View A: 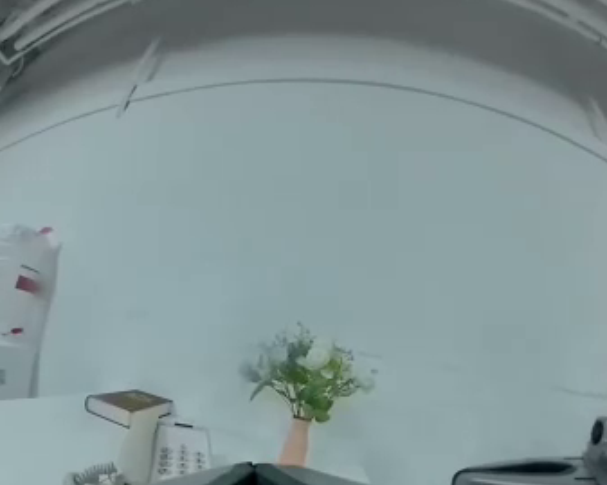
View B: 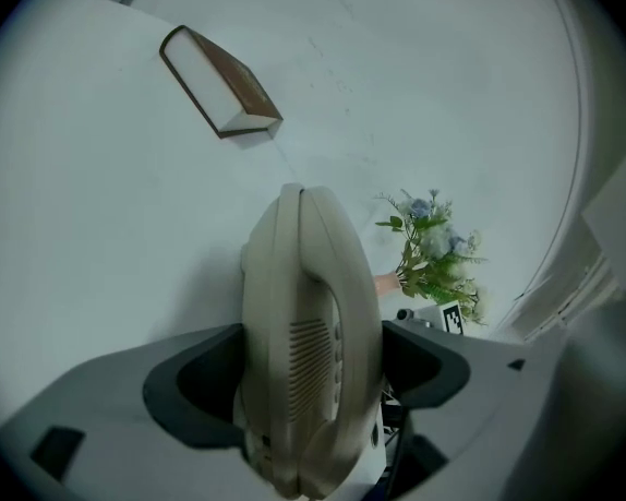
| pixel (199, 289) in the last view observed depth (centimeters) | 9.8 |
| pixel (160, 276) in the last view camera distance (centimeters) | 7.5 |
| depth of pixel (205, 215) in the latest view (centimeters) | 12.1 |
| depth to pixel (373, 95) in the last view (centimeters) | 26.1 |
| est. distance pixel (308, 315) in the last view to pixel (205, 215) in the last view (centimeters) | 11.3 |
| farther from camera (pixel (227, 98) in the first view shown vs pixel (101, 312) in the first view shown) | pixel (227, 98) in the first view shown |
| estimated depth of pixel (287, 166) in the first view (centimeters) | 100.1 |
